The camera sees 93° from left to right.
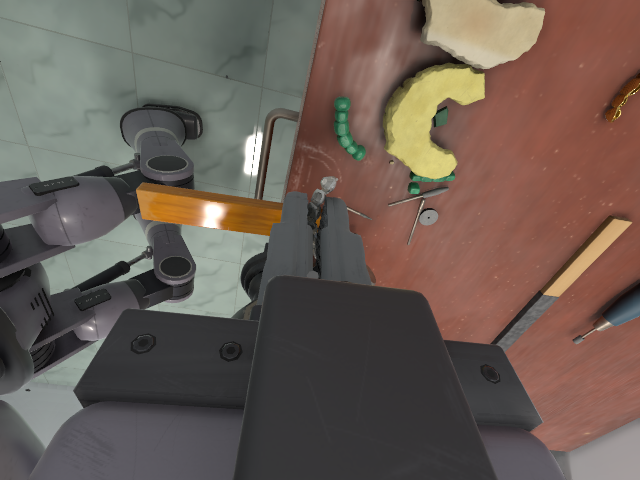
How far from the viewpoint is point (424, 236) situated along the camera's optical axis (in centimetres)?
26.3

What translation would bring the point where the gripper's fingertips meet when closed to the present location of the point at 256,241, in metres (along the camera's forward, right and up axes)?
(1.182, -0.274, -0.018)

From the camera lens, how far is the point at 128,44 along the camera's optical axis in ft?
2.92

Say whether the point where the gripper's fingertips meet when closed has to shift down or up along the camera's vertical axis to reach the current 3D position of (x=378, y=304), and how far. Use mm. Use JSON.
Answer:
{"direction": "down", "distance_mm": 23}

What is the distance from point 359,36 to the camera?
0.573 ft

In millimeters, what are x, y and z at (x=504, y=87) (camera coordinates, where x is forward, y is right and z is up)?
(192, 116, 96)

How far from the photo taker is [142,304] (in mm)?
789

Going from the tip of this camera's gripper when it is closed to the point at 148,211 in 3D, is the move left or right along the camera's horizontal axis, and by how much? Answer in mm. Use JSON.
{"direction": "left", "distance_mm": 125}

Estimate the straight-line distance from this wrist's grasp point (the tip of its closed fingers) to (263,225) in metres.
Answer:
0.09

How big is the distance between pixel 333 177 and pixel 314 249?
0.04 meters

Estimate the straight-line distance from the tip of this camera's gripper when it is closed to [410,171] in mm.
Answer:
106

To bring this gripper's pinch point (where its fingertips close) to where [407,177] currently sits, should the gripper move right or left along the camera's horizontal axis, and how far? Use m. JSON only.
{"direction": "right", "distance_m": 0.070}

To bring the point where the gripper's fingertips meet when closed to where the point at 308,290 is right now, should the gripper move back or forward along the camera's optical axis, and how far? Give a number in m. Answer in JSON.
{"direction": "back", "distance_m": 0.104}

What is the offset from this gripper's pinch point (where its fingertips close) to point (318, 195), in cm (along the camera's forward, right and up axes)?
(-0.8, 0.3, 1.0)

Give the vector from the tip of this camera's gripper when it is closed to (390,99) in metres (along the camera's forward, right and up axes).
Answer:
(0.032, 0.048, 0.076)

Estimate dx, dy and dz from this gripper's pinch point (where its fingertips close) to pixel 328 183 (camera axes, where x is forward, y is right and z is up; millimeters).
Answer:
(-9, 8, 16)

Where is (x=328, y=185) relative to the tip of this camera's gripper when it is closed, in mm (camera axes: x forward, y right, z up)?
(-9, 8, 15)

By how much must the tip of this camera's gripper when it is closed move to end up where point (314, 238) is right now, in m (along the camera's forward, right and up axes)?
(0.004, 0.001, -0.011)
